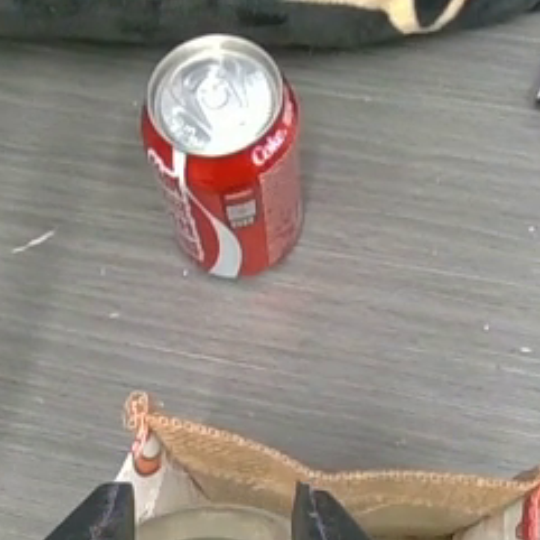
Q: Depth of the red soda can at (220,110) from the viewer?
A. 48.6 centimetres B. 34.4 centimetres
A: B.
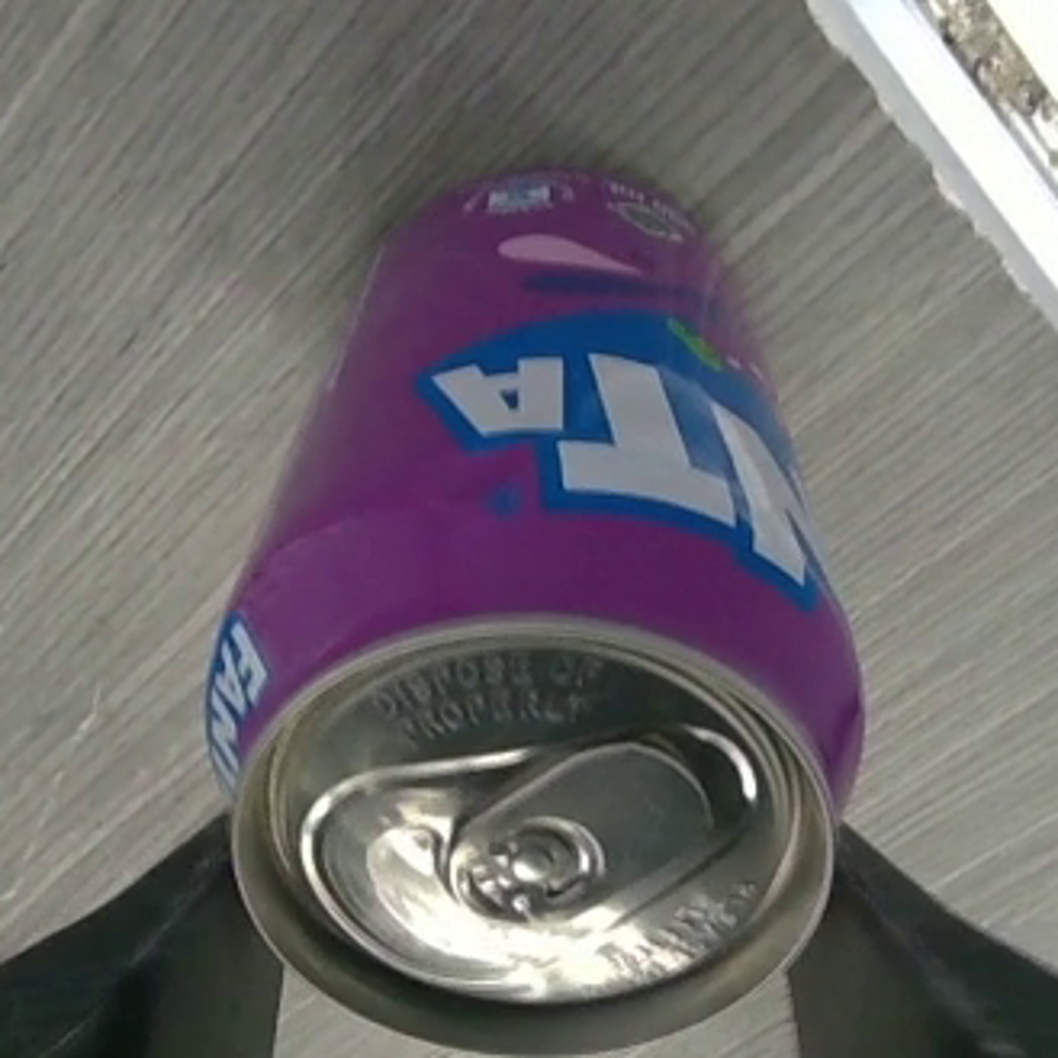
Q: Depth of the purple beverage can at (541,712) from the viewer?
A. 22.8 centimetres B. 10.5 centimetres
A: B.
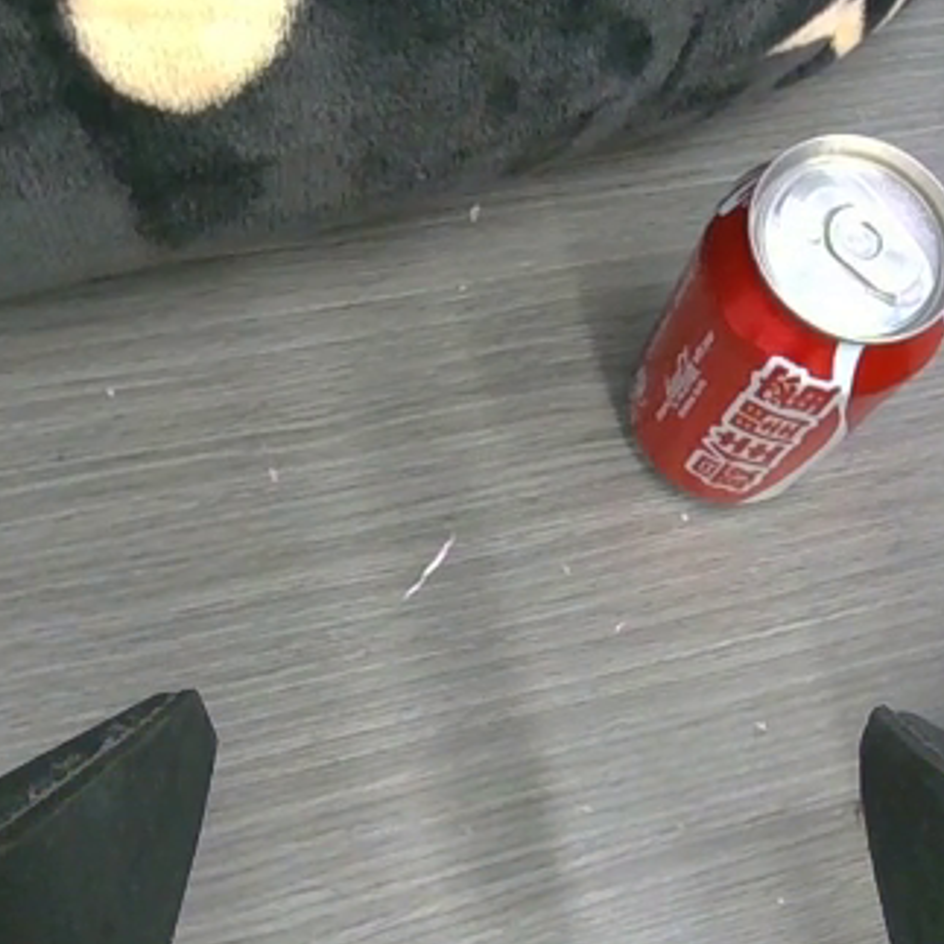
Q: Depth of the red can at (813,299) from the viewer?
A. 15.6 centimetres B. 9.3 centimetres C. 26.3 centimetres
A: C.
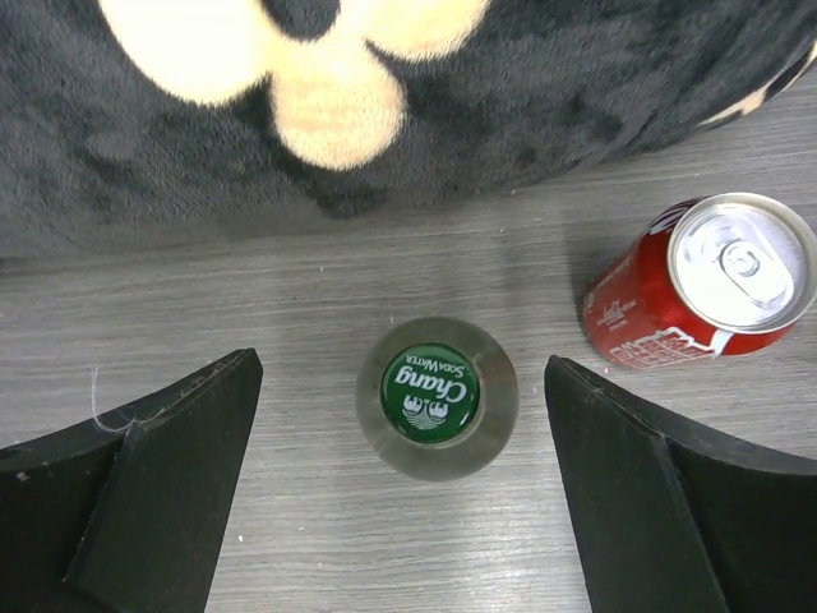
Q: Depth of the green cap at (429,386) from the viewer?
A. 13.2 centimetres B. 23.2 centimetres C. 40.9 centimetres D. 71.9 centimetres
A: A.
